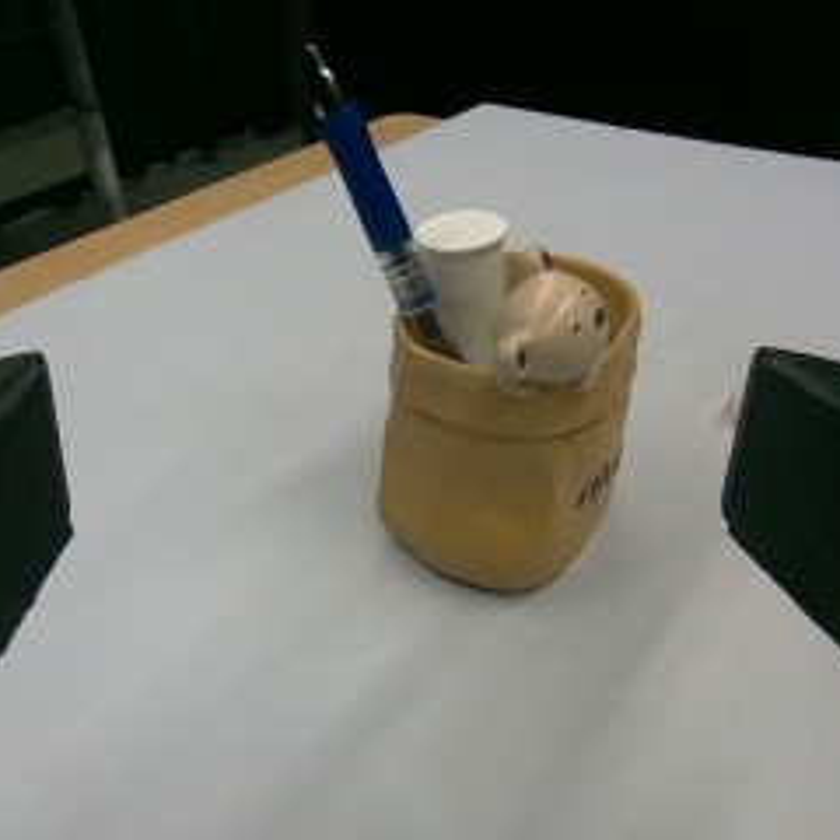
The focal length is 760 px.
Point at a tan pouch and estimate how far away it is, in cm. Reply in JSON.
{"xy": [498, 463], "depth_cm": 20.9}
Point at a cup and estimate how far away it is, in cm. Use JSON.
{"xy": [463, 236], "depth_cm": 21.7}
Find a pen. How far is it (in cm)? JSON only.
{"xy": [341, 117], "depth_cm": 19.1}
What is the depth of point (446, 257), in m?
0.212
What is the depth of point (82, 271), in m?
0.484
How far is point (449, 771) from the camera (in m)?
0.192
